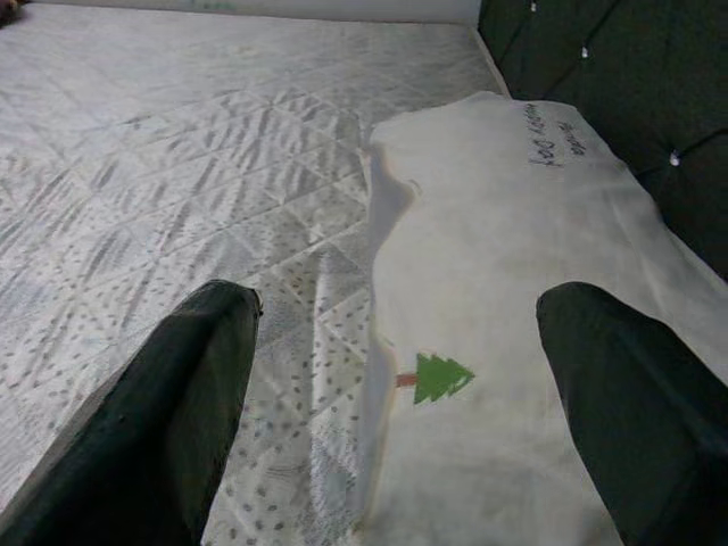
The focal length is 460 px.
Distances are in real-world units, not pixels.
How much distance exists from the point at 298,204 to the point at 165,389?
0.638 meters

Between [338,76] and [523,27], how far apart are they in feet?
1.265

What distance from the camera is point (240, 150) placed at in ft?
2.568

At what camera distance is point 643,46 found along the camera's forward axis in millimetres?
537

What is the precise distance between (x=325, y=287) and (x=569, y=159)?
0.308 m

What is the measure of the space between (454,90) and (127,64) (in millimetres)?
713

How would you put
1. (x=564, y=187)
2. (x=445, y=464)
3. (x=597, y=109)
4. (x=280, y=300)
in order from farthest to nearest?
(x=597, y=109) → (x=280, y=300) → (x=564, y=187) → (x=445, y=464)

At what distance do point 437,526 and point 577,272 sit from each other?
0.690 feet

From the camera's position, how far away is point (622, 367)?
0.244ft

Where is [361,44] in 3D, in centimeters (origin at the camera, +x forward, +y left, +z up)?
(114.6, 0.9, 55.3)

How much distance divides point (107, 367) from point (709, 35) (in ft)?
2.202

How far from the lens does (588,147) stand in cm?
50.1

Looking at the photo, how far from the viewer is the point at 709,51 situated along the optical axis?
441mm

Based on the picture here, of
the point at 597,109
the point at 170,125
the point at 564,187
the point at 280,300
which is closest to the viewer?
the point at 564,187

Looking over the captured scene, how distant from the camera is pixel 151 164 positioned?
74.4 centimetres

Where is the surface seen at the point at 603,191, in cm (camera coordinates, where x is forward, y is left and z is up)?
(43.1, -22.1, 7.2)

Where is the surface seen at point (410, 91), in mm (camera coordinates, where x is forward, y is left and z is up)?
(968, -94, 370)

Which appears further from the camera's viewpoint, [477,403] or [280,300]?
[280,300]

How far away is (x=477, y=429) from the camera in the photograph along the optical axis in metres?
0.309

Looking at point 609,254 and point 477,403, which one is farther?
point 609,254

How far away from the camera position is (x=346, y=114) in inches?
35.06

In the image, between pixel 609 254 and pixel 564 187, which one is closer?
pixel 609 254

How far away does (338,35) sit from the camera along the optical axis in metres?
1.186
